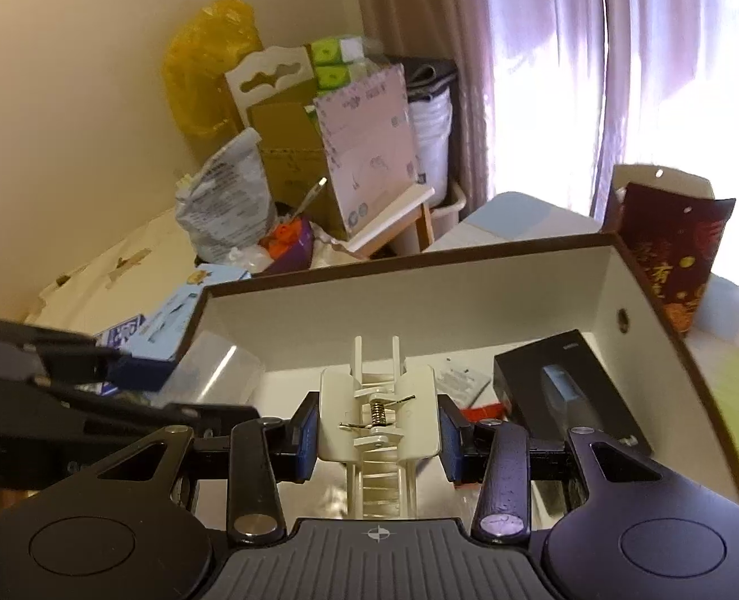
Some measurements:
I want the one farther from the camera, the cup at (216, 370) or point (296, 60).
Point (296, 60) is further away.

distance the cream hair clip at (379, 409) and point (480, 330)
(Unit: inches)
About 9.9 in, straight-line.

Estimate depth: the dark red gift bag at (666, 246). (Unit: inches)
Roughly 10.4 in from the viewpoint.

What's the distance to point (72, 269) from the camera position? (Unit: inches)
It's about 50.2 in away.

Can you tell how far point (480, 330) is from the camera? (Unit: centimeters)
Looks like 36.0 cm.

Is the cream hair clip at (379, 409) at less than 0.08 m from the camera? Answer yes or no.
No

